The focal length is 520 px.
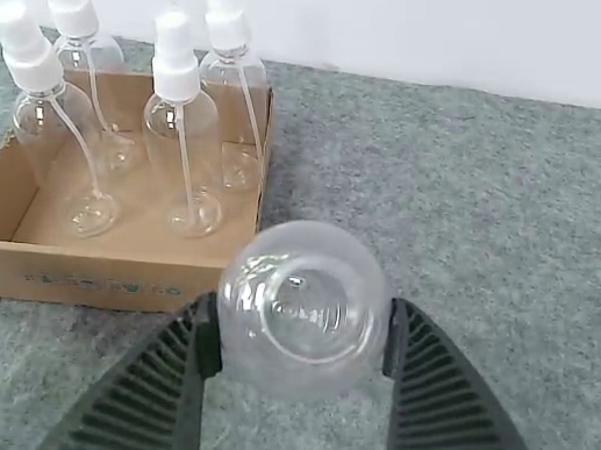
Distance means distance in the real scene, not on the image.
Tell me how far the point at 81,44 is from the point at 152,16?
0.19m

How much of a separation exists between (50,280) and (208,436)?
0.12 metres

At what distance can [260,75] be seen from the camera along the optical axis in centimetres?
31.6

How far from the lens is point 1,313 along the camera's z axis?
0.976ft

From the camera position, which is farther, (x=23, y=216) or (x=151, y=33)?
(x=151, y=33)

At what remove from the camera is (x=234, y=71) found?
305mm

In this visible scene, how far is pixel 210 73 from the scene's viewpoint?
30.6 centimetres

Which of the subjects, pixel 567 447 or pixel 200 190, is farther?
pixel 200 190

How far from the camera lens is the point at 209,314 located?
0.12 m

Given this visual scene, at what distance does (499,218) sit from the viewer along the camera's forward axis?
1.187 feet

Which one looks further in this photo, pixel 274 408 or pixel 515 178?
pixel 515 178

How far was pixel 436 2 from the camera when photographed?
1.350 feet

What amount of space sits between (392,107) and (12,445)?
346mm

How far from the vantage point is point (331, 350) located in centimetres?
12.5

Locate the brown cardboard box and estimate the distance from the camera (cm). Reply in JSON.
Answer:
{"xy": [74, 273], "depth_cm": 27.8}

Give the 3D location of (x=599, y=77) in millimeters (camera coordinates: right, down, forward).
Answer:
(248, -123, 430)

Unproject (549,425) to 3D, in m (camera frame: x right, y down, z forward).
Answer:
(0.129, 0.103, 0.274)

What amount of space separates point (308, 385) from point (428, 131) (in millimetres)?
327
